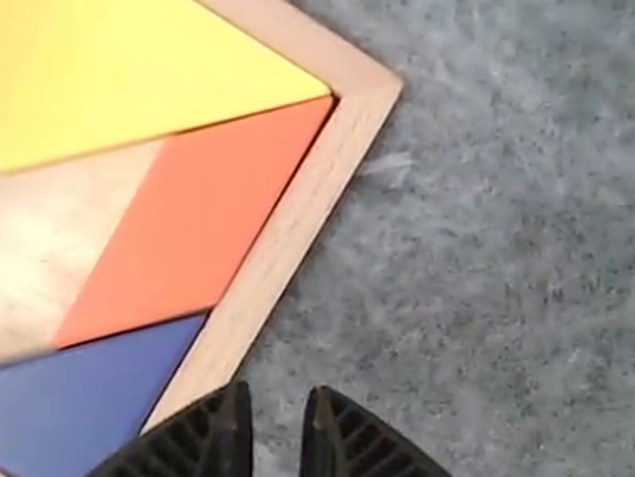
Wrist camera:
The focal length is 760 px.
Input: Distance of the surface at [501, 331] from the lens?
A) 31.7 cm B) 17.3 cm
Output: B) 17.3 cm
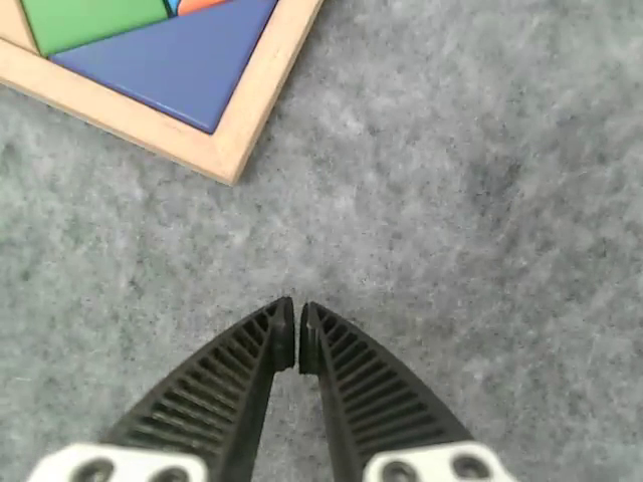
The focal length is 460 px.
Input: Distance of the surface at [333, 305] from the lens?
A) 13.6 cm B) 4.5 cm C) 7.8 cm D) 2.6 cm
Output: A) 13.6 cm
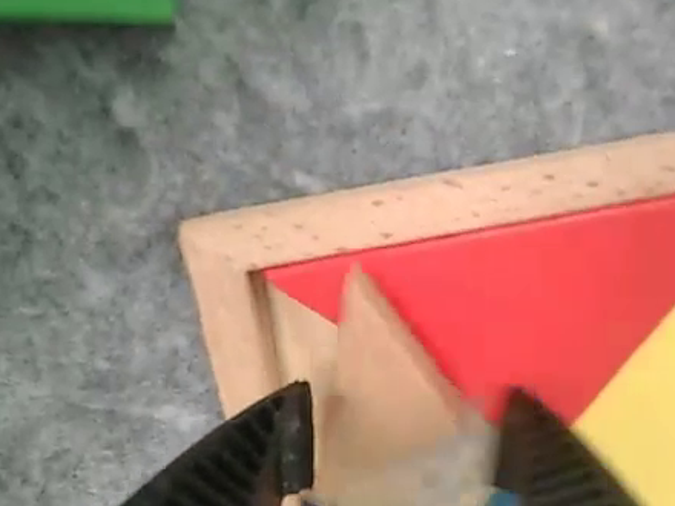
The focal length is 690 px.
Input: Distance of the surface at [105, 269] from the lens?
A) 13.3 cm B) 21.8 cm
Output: A) 13.3 cm
